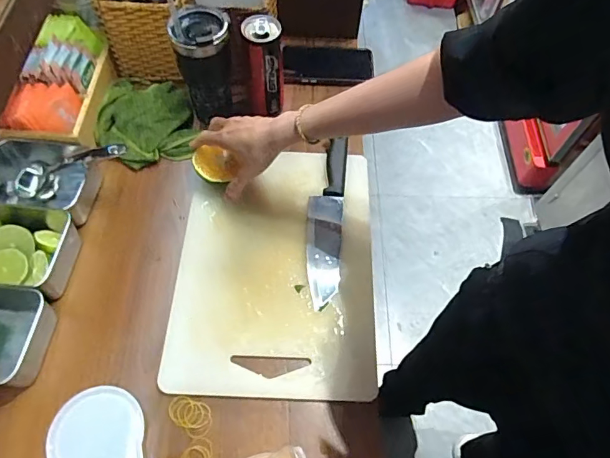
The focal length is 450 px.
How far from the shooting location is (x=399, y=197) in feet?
5.422

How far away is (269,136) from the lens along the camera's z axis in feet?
1.742

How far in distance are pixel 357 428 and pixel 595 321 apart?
0.869ft

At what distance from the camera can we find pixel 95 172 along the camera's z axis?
2.129ft

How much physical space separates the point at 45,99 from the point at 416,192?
1.304m

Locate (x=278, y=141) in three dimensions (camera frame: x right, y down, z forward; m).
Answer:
(-0.031, -0.102, 0.529)

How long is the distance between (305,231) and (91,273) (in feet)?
0.927

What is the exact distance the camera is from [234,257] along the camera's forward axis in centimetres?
60.2

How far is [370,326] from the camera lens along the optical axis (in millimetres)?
556

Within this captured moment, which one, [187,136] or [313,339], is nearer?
[313,339]

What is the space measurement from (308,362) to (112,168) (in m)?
0.396

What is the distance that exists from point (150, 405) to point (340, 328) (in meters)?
0.236

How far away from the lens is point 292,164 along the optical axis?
66.9 cm

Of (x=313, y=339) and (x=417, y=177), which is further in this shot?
(x=417, y=177)

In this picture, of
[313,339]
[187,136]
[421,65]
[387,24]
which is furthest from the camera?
[387,24]

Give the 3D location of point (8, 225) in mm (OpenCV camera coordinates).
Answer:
(-373, -4, 568)

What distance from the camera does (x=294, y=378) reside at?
522 millimetres

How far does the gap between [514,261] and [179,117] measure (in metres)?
0.500

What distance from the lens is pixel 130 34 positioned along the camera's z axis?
0.675 m

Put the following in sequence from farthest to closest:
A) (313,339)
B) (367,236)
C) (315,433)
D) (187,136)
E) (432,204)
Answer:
(432,204) > (187,136) > (367,236) > (313,339) > (315,433)

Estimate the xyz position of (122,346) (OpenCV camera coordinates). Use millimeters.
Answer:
(-218, 140, 538)

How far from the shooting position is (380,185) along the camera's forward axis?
1682 millimetres

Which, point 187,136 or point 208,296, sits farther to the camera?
point 187,136
